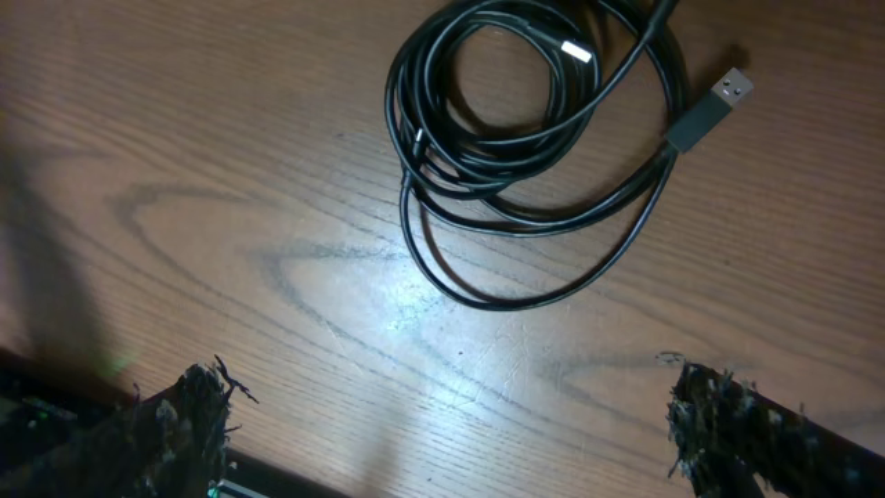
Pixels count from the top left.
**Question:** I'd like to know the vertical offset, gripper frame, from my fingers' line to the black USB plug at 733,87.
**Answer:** 0.053 m up

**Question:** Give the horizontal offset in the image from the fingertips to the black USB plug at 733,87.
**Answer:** 0.129 m to the right

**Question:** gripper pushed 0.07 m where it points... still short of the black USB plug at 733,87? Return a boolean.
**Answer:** true

